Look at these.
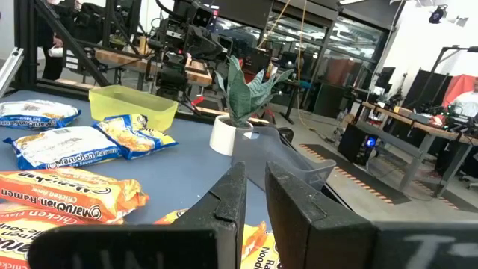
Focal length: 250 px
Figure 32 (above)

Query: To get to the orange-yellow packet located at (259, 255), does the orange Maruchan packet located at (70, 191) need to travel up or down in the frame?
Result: Down.
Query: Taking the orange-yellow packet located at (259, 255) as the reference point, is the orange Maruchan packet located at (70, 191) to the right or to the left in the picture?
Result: Left.
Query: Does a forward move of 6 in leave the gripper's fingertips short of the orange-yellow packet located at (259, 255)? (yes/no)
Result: No.
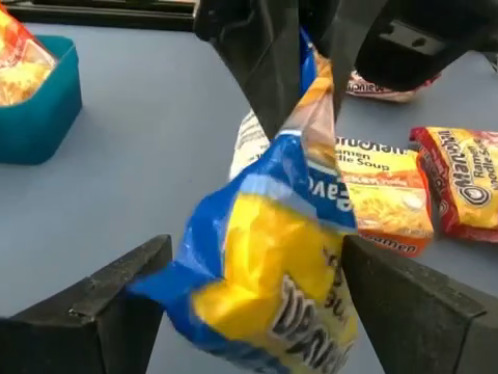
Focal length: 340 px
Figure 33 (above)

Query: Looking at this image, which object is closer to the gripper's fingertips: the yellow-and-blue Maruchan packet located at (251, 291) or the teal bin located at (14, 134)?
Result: The yellow-and-blue Maruchan packet.
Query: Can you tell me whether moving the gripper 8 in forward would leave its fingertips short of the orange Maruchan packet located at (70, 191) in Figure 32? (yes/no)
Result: No.
